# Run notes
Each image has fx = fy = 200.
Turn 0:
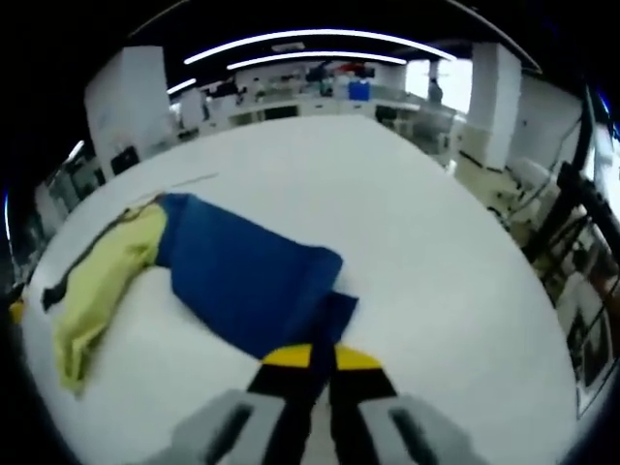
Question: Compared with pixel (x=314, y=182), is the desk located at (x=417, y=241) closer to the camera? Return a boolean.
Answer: true

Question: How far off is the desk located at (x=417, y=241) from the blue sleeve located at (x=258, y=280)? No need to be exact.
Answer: 15 centimeters

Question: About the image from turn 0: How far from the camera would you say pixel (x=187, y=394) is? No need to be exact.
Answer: 9 centimeters

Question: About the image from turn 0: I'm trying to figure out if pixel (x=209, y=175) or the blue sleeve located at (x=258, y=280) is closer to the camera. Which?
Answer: the blue sleeve located at (x=258, y=280)

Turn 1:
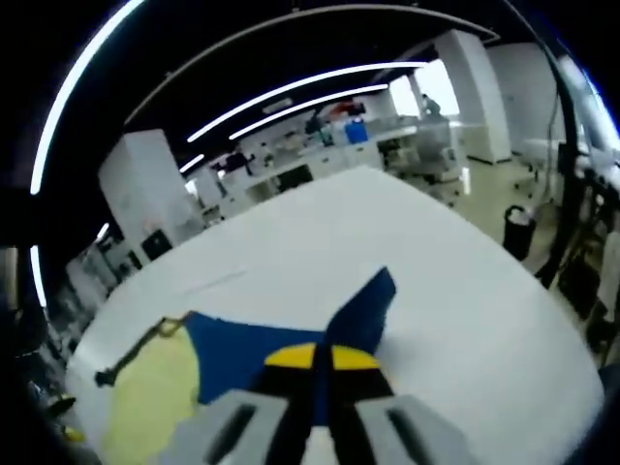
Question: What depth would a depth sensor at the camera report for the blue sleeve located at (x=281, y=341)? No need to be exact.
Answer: 23 centimeters

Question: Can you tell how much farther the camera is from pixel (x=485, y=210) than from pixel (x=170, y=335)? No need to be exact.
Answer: 116 centimeters

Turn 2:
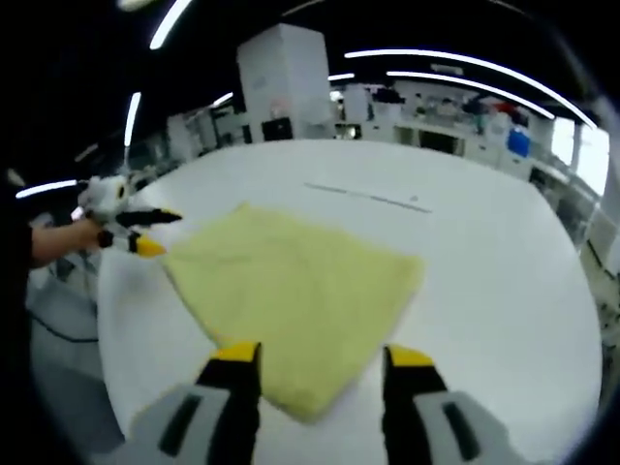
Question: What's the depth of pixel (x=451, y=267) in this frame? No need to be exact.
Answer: 22 centimeters

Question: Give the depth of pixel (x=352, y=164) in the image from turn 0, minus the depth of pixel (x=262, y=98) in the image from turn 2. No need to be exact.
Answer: -197 centimeters

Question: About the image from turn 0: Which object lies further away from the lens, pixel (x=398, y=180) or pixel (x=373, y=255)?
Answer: pixel (x=398, y=180)

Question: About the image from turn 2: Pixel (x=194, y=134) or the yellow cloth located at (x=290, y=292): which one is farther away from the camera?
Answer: pixel (x=194, y=134)

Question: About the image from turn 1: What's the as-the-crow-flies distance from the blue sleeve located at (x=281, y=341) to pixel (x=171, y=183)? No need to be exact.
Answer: 347 centimeters

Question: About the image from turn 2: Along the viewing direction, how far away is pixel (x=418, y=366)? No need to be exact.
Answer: 8 centimeters

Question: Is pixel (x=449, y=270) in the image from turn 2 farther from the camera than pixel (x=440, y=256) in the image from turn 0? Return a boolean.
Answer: true

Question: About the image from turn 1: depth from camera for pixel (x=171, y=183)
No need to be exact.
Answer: 252 centimeters

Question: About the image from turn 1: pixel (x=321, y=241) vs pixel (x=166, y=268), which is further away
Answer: pixel (x=166, y=268)

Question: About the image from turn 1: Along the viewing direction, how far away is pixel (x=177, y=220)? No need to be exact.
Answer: 251 centimeters

